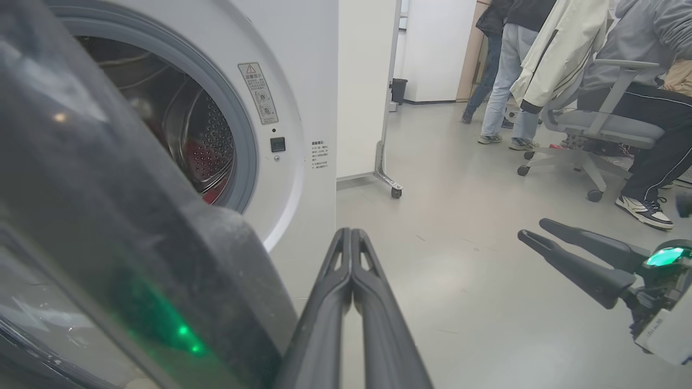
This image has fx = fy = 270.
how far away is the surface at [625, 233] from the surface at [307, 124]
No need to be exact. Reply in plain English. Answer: I'd say 136 centimeters.
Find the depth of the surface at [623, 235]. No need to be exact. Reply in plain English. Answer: 100 centimeters from the camera.
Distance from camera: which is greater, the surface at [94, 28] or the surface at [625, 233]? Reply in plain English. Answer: The farther one is the surface at [625, 233].
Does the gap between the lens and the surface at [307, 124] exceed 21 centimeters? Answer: yes
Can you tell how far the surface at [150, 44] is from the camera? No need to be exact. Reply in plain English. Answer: 24 centimeters from the camera.
